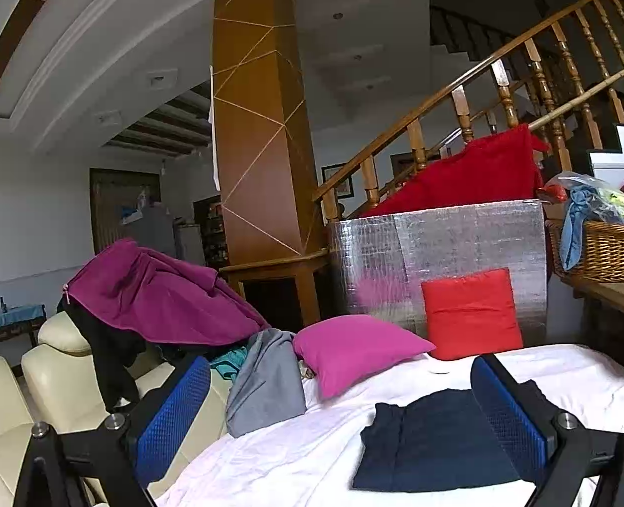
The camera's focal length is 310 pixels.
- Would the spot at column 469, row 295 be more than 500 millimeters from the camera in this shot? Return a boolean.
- True
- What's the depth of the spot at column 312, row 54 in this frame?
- ~2813 millimeters
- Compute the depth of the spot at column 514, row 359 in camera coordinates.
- ~835 millimeters
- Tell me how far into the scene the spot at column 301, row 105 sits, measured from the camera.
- ~1464 millimeters
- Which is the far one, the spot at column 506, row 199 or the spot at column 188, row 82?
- The spot at column 188, row 82
